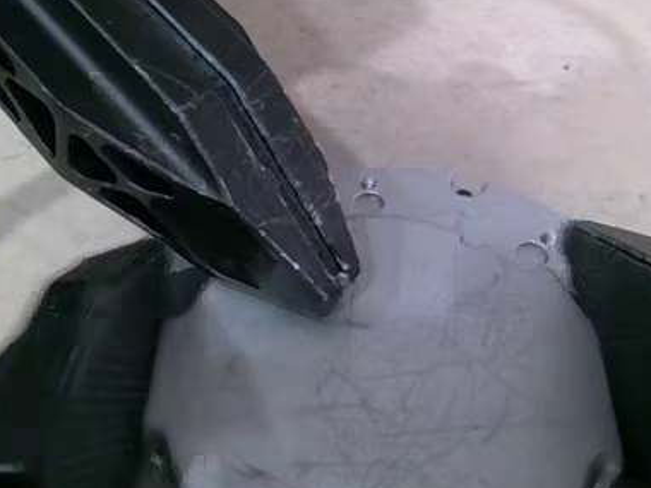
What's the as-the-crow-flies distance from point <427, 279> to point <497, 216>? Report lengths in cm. Estimated: 1.9 centimeters.
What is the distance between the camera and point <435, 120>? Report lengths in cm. It's 17.9 centimeters away.
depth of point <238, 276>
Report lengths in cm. 8.8 centimeters, roughly.
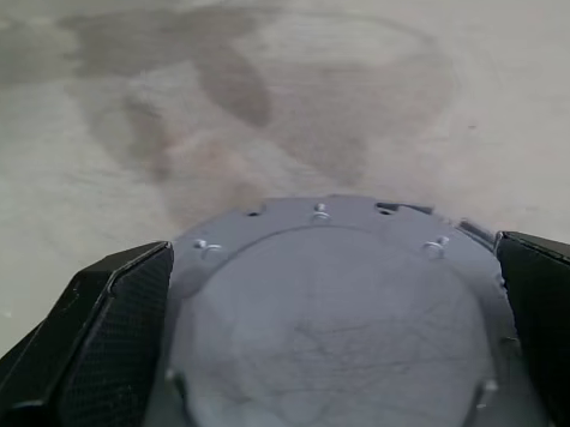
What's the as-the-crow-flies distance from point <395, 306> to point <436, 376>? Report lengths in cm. Estimated: 1.5 centimeters.
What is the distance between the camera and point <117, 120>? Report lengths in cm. It's 20.5 centimeters away.
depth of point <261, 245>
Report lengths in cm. 10.2 centimeters, roughly.
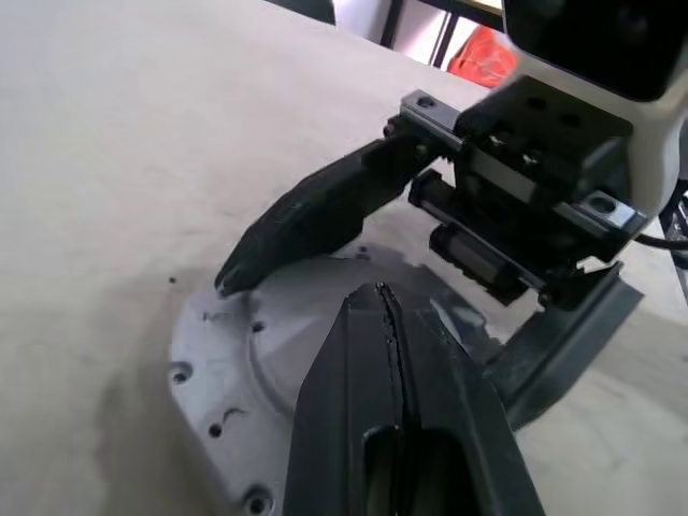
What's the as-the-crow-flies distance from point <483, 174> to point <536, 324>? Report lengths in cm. Estimated: 4.4 centimeters.
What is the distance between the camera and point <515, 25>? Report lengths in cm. It's 9.9 centimeters away.
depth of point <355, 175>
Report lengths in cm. 13.6 centimeters, roughly.
